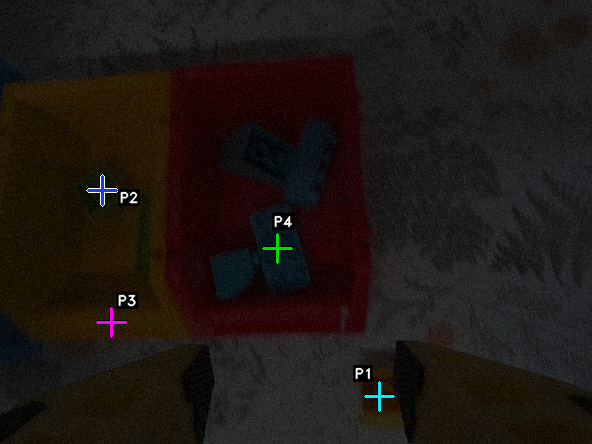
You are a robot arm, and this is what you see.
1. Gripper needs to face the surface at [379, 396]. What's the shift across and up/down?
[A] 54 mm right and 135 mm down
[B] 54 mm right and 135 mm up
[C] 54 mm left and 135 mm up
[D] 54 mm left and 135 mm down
[A] 54 mm right and 135 mm down
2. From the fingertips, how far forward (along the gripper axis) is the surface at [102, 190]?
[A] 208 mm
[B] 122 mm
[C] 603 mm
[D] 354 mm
[A] 208 mm
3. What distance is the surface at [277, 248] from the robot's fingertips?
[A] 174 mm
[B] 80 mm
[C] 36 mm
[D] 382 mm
[A] 174 mm
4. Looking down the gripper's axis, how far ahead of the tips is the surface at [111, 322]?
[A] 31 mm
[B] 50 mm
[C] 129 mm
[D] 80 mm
[C] 129 mm
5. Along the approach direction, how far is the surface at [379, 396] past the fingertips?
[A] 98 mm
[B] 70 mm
[A] 98 mm
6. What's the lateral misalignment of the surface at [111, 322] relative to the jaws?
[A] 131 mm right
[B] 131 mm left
[B] 131 mm left
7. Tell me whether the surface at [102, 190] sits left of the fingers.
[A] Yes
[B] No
[A] Yes
